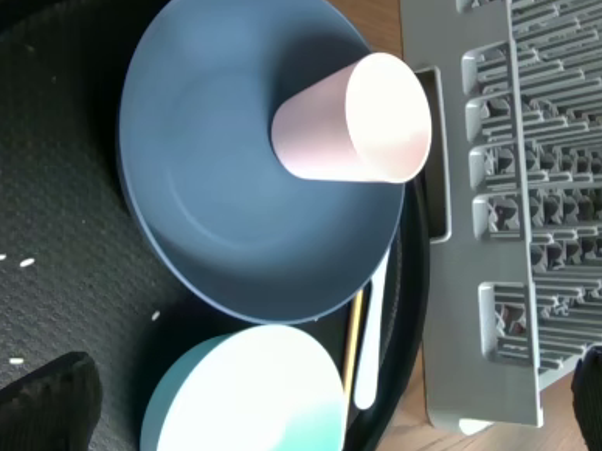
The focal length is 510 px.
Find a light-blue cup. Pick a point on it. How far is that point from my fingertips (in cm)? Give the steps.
Where the fingertips would meet: at (334, 375), depth ≈ 9.5 cm
Light-blue cup: at (247, 403), depth ≈ 30.6 cm
Forward = object depth - fingertip depth = 30.6 - 9.5 = 21.1 cm
Right of the fingertips ≈ -5.5 cm
Down from the fingertips ≈ 9.2 cm
Total distance = √(forward² + right² + down²) = √(21.1² + (-5.5)² + 9.2²) = 23.7 cm
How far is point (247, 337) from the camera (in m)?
0.267
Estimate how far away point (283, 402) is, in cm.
31.4
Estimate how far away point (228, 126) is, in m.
0.318
